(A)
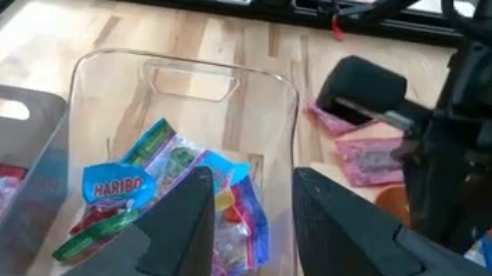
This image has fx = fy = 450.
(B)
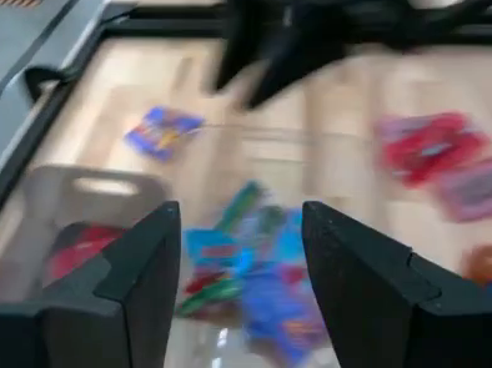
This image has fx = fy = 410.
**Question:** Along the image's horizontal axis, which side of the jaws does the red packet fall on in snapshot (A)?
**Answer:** right

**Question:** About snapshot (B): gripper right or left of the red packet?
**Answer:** left

